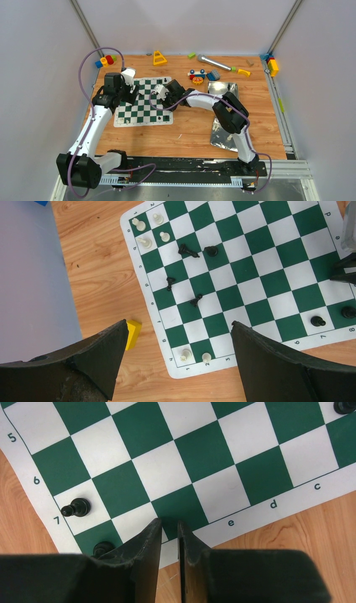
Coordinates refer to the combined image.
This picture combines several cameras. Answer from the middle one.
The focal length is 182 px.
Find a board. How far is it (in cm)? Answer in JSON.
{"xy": [252, 284], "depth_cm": 29.4}
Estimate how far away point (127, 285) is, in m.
0.35
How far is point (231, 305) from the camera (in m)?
0.30
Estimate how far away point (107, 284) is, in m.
0.37
